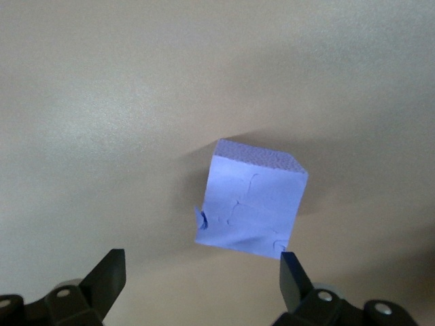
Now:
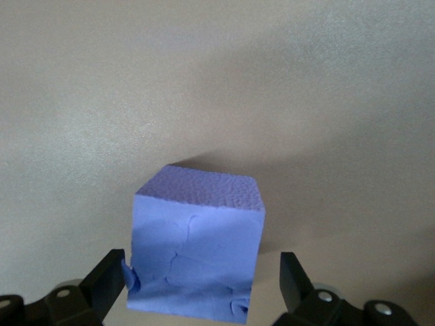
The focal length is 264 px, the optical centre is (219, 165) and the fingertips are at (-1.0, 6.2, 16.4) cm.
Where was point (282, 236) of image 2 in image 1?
[307, 204]
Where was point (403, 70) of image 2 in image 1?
[419, 74]
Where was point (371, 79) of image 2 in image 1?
[393, 80]
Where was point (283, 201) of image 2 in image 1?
[312, 174]
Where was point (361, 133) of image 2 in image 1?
[380, 123]
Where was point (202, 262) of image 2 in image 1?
[257, 210]
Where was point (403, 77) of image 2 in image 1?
[419, 81]
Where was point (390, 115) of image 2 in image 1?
[405, 111]
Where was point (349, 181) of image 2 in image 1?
[366, 162]
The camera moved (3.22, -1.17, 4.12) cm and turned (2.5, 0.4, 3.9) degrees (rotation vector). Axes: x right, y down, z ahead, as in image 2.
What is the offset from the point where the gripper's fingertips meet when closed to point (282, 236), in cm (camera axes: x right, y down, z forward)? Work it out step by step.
Match in image 1: (307, 204)
Lens distortion: small
Without the rotation = (307, 204) rotated by (-2.5, -0.4, -3.9) degrees = (308, 210)
Parallax in x = 308 − 282 = 26 px
Pixels from centre = 308 − 219 = 89 px
Depth = (focal length × move right − pixels from centre × move ahead) / parallax = (264 × 3.22 − 89 × 4.12) / 26 = (850.08 − 366.68) / 26 = 483.4 / 26 = 18.6 cm
Right of the camera = (x − centre x) × depth / focal length = (282 − 219) × 18.6 / 264 = 4.4 cm
Down from the camera = (y − centre y) × depth / focal length = (236 − 165) × 18.6 / 264 = 5.0 cm
From the fingertips = (right, down, depth) − fingertips = (4.4, 5.0, 18.6) − (-1.0, 6.2, 16.4) = (5.4, -1.2, 2.2) cm
Would the fingertips close on that exact spot? no
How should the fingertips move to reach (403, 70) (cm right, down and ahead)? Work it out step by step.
Match in image 1: (419, 74)
Lens distortion: small
Without the rotation = (419, 74) rotated by (-2.5, -0.4, -3.9) degrees = (407, 74)
Parallax in x = 407 − 403 = 4 px, too small to triangulate
Estimated depth ≈ 15.4 cm
Right of the camera = (x − centre x) × depth / focal length = (403 − 219) × 15.4 / 264 = 10.7 cm
Down from the camera = (y − centre y) × depth / focal length = (70 − 165) × 15.4 / 264 = -5.5 cm
From the fingertips = (right, down, depth) − fingertips = (10.7, -5.5, 15.4) − (-1.0, 6.2, 16.4) = (11.7, -11.7, -1.0) cm
Would the fingertips close on that exact spot? no
